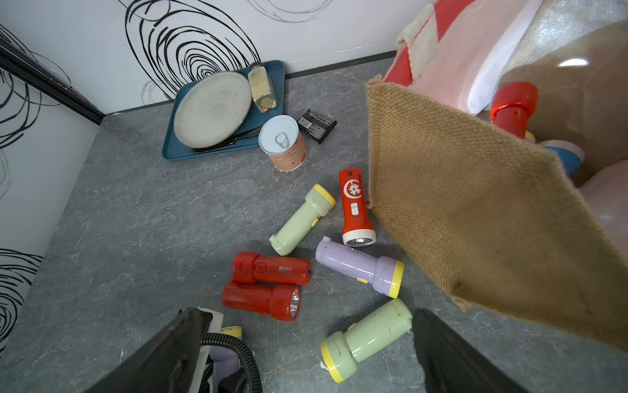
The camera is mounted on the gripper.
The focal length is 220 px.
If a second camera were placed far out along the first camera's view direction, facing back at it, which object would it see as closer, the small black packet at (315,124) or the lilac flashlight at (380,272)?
The small black packet.
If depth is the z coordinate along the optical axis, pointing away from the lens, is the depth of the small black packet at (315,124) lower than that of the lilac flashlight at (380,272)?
No.
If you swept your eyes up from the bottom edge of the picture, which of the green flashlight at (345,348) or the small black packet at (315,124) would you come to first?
The green flashlight.
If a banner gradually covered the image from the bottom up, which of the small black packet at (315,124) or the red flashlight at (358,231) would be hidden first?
The red flashlight.
